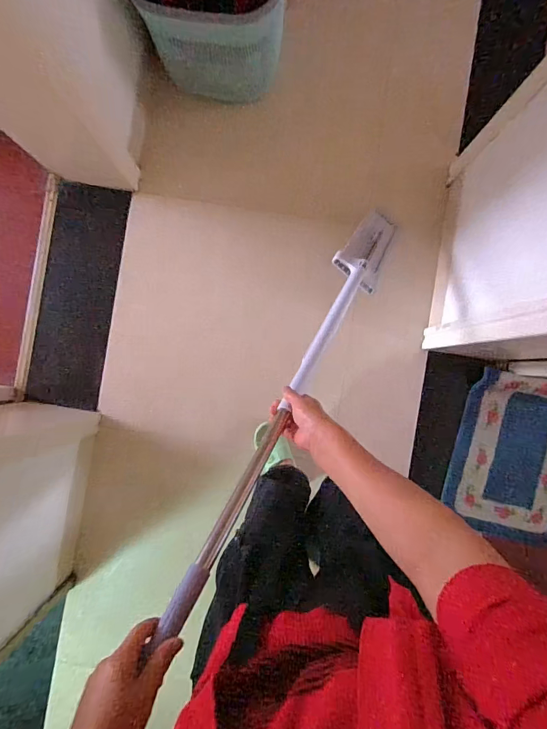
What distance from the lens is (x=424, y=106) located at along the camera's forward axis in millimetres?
1289

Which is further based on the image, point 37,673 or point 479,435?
point 37,673

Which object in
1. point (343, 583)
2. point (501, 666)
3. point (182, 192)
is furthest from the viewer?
point (182, 192)

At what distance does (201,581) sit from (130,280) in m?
1.057

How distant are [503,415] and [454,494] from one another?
292mm

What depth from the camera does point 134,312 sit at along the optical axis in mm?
1287

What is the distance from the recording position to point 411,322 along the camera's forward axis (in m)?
1.253

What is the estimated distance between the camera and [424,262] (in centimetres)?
124.3

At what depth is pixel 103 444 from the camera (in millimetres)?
1289

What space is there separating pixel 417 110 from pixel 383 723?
1563 mm

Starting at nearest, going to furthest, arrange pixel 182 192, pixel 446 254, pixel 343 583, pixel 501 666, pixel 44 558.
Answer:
pixel 501 666, pixel 343 583, pixel 44 558, pixel 446 254, pixel 182 192

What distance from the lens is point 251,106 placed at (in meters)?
1.362

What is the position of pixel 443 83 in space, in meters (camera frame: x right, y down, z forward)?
(0.547, -0.906, 1.255)

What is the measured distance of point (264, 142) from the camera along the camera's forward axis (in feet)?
4.593

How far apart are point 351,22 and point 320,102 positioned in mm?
268

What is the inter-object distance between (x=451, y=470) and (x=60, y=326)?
54.50 inches

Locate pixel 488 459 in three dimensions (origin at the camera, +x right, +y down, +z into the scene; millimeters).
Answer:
(683, 302, 1236)

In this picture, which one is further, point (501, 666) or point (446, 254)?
point (446, 254)

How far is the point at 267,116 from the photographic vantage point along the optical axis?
4.497ft

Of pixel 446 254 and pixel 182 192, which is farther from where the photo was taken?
pixel 182 192

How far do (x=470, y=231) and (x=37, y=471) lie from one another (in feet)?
4.315

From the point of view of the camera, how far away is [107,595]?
126.7 centimetres

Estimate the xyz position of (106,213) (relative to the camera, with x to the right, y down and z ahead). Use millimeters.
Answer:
(-601, -546, 1402)
